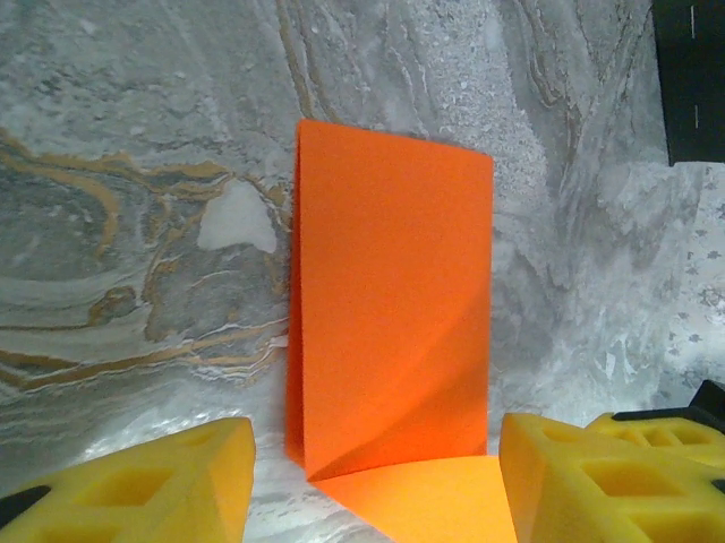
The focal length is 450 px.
**What's the forward offset of the paper @ column 391, row 318 from the fingertips along the tool axis?**
62 mm from the fingertips.

**Sideways move to line up with the paper @ column 391, row 318, please.**
I'd say 6 mm right.

